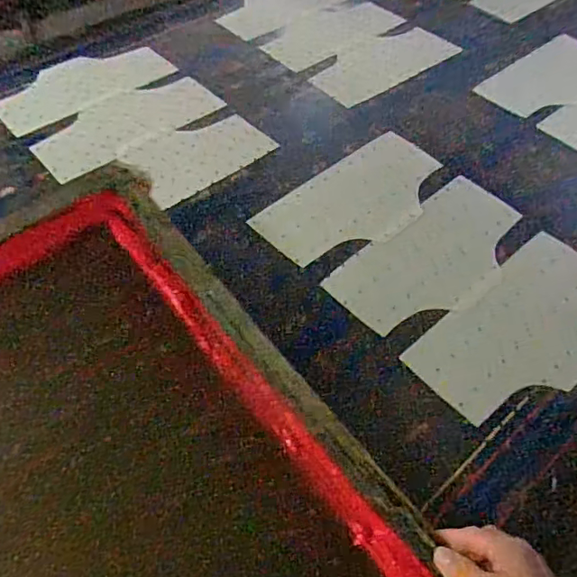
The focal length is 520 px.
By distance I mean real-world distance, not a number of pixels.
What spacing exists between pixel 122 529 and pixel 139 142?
604 millimetres

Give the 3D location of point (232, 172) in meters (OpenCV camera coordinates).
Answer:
(-0.093, -0.191, 0.862)

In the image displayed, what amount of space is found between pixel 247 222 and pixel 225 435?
1.098 ft

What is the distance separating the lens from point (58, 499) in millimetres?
548

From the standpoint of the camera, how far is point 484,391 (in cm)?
64.0

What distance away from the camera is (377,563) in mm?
503

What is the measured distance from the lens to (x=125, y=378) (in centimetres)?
60.4

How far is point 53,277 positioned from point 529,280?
62.5 cm

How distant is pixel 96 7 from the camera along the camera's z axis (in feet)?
3.883

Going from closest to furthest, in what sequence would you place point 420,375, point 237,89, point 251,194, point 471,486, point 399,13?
point 471,486 < point 420,375 < point 251,194 < point 237,89 < point 399,13

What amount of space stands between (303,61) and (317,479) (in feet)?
2.768

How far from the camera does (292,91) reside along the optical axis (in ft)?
3.318

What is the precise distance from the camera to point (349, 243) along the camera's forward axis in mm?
767

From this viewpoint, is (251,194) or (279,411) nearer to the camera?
(279,411)

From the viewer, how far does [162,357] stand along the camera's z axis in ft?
2.002

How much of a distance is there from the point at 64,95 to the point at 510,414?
0.938 metres

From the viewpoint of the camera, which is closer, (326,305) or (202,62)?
(326,305)

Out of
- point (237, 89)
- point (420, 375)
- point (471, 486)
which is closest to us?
point (471, 486)

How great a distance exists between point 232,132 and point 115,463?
23.06 inches

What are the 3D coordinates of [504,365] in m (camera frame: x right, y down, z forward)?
(0.272, 0.097, 0.658)

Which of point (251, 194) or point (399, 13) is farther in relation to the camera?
point (399, 13)

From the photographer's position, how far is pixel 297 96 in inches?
39.46

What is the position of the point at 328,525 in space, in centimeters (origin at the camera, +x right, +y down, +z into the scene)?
(4.1, 24.0, 53.1)
